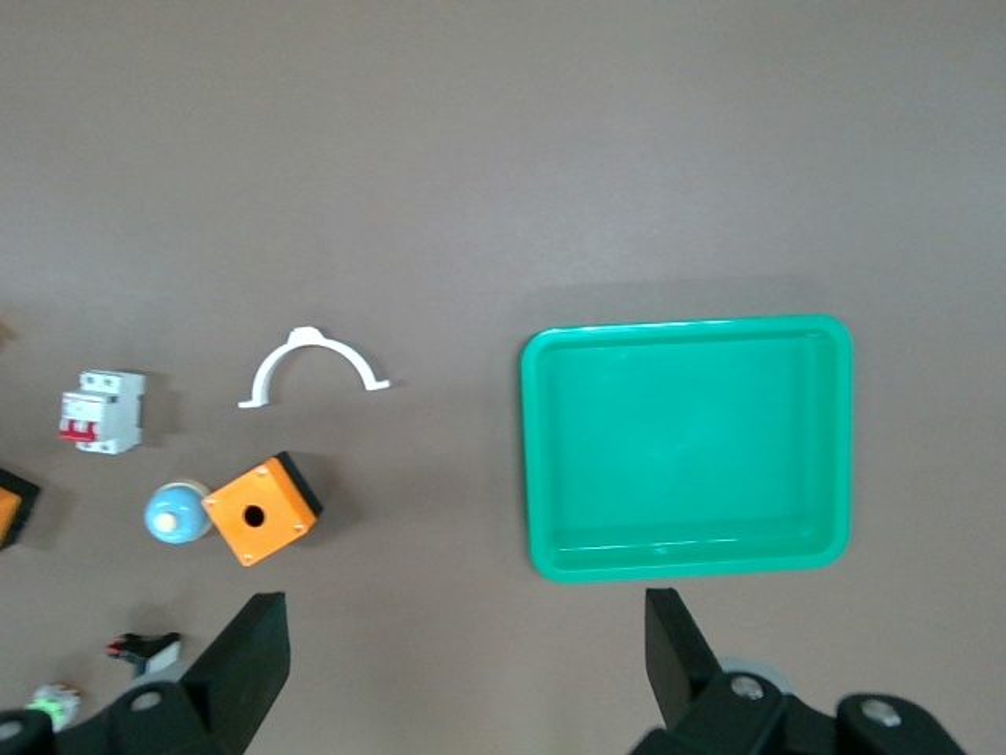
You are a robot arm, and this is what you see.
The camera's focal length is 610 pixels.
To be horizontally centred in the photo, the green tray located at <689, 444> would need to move left.
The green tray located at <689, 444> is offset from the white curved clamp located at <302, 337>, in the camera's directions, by 0.393 metres to the right, 0.109 metres down and 0.030 metres forward.
